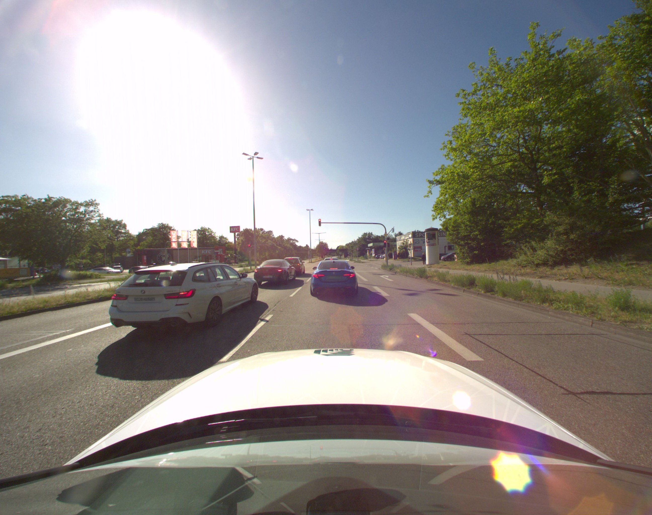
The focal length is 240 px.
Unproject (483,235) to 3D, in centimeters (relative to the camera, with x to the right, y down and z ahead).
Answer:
(1097, -144, 1748)

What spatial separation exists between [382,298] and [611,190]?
511 inches

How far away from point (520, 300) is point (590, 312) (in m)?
1.91

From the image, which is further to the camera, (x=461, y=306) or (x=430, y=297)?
(x=430, y=297)

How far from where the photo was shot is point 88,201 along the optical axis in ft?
84.5

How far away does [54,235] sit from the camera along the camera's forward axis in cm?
2201

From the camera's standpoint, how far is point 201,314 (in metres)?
5.10

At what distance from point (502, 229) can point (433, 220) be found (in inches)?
190

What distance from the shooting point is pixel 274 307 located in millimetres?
7584

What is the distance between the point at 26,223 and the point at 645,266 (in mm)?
40701

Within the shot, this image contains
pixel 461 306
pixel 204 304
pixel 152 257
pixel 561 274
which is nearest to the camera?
pixel 204 304

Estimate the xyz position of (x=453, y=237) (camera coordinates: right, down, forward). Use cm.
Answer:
(1038, -153, 2054)

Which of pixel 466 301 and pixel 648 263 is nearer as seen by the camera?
pixel 466 301

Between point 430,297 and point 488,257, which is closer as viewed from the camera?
point 430,297

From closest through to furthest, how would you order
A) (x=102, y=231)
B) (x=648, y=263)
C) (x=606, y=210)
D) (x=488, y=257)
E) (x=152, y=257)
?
(x=648, y=263), (x=606, y=210), (x=488, y=257), (x=102, y=231), (x=152, y=257)

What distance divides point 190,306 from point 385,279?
13087 mm

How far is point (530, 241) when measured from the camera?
1436 centimetres

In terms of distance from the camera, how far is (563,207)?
12746mm

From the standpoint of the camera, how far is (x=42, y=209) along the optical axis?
80.9 ft

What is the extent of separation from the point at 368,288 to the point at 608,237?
10951 millimetres

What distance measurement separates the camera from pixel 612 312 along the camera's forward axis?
511cm

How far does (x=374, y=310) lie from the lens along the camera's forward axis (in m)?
6.89

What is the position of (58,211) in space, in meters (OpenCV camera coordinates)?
(-26.62, -4.35, 23.91)
